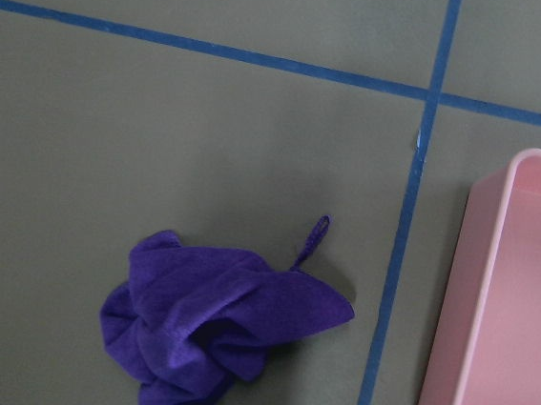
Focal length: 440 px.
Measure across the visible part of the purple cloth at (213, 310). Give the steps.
Real size ≈ 18.0 cm
Edges: (104, 339), (322, 282)
Apparent size = √((322 - 104)² + (339 - 282)²) = 225 px
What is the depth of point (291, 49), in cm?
37.2
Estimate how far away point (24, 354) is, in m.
0.369
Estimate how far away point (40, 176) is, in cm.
37.9
